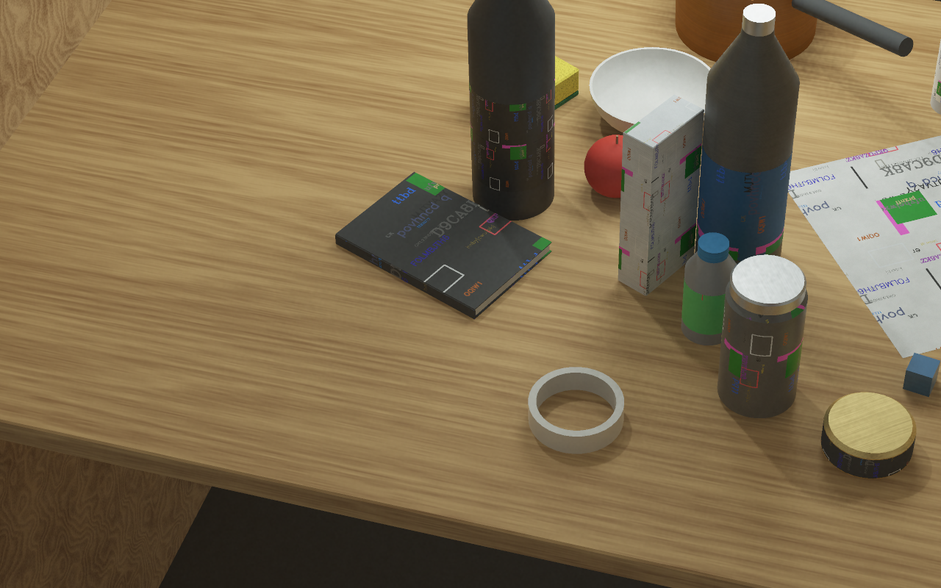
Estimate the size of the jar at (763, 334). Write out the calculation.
Physical span ≈ 16.1 cm
Opposite edges: (756, 418), (770, 255)
Apparent span = √((770 − 756)² + (418 − 255)²) = 164 px
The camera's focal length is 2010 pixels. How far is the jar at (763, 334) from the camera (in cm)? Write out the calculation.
Depth = focal length × physical span ÷ apparent span = 2010 × 16.1 ÷ 164 = 197.3 cm
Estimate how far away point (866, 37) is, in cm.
217.7
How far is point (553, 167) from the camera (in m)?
2.121
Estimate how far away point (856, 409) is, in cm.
187.1
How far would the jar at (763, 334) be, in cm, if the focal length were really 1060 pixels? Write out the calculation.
Depth = focal length × physical span ÷ apparent span = 1060 × 16.1 ÷ 164 = 104.1 cm
